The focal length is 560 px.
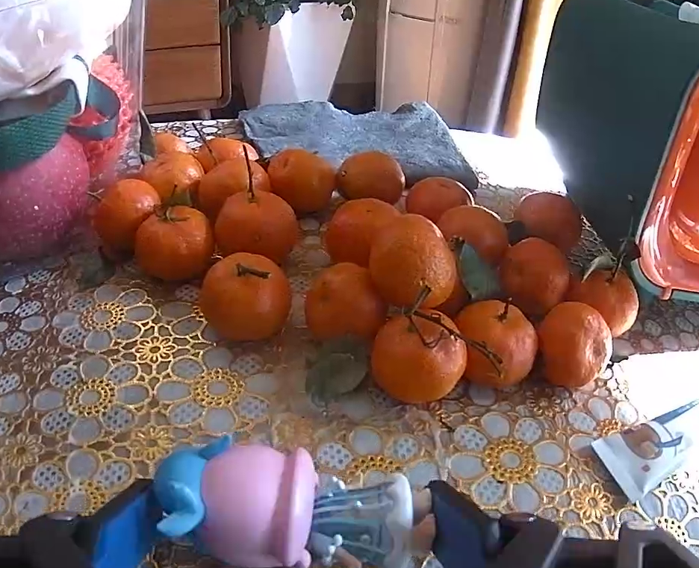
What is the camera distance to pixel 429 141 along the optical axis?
1.202 feet

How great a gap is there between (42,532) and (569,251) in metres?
0.26

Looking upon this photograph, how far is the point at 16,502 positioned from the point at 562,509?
0.18 meters

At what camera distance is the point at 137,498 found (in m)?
0.11

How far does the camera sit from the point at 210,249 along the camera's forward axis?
24.0 centimetres

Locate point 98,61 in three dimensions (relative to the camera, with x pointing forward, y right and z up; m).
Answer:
(0.239, -0.118, 0.113)

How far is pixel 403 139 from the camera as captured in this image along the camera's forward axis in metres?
0.37

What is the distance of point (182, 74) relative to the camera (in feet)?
4.13

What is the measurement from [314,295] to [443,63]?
123.9 cm

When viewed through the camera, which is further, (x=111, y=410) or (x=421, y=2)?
(x=421, y=2)

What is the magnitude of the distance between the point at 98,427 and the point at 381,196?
0.579 feet

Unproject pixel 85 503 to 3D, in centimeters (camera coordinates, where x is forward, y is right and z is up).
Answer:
(15.2, -8.3, -6.8)

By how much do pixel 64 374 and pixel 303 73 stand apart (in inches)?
50.44

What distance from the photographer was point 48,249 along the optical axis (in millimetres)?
245

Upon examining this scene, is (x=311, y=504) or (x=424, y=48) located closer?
(x=311, y=504)

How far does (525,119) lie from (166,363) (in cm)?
113.2

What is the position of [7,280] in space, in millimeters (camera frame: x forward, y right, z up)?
(237, -167, 7)

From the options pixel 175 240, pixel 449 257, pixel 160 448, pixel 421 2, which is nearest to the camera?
pixel 160 448

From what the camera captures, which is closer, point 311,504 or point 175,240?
point 311,504

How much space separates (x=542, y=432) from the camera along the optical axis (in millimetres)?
193

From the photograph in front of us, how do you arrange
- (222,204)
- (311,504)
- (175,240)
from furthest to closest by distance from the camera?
(222,204) > (175,240) > (311,504)

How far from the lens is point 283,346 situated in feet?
0.71

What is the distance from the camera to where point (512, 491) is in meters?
0.17
